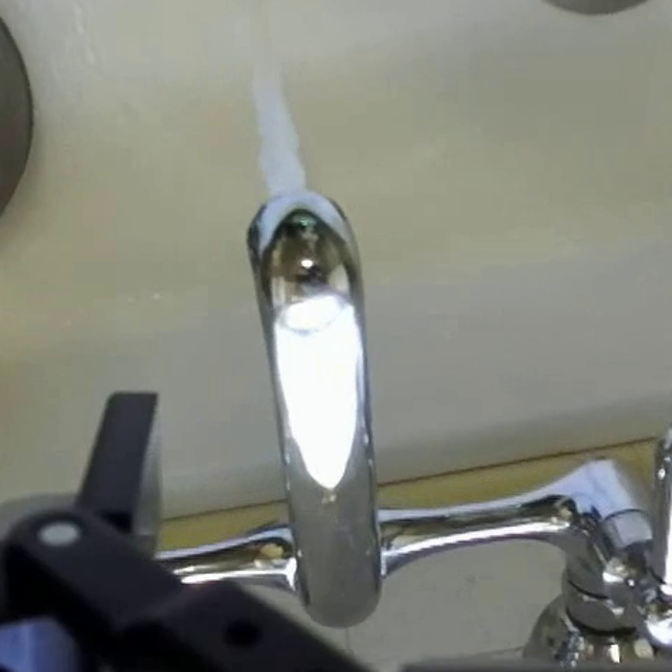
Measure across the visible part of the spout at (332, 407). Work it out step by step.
True size: about 2.5 cm
Opposite edges: (277, 415), (368, 402)
Size in the image = sqrt((368 - 277)^2 + (415 - 402)^2) = 92 px
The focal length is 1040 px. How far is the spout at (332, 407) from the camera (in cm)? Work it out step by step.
Distance = focal length * true size / size in the image = 1040 * 2.5 / 92 = 28.3 cm
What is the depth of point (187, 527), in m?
0.569
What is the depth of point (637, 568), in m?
0.341
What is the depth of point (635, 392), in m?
0.549
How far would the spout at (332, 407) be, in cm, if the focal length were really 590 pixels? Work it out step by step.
Distance = focal length * true size / size in the image = 590 * 2.5 / 92 = 16.0 cm
